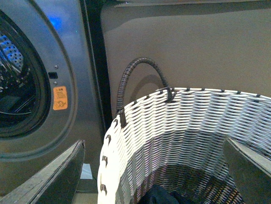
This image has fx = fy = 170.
In the wrist camera image, the vertical offset of the dark navy fabric garment at (159, 197) from the gripper's pointing line is 37 cm down.
The gripper's remaining advance to be level with the dark navy fabric garment at (159, 197) is 18 cm.
Measured at the fingertips, my distance to the white woven basket at (190, 123) is 34 cm.
